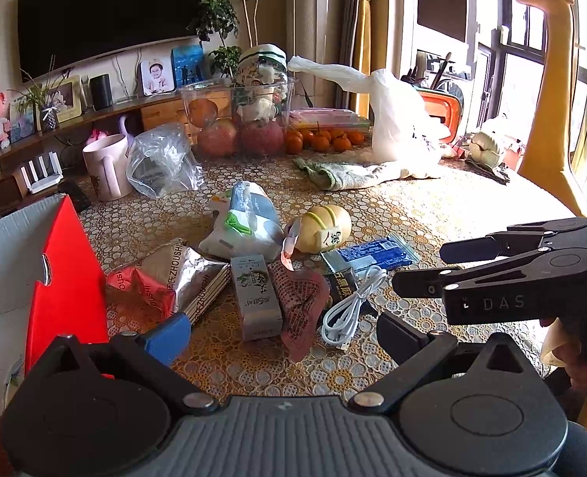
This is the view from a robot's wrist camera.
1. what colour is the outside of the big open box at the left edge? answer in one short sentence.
the outside of the box is red.
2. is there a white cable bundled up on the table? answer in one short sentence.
yes, there's a bundled white cable on the table.
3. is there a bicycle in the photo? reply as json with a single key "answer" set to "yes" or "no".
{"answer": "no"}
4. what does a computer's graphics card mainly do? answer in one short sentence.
it renders the images that get shown on the screen.
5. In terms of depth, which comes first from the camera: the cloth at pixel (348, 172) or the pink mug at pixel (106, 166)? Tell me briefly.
Closer: the pink mug
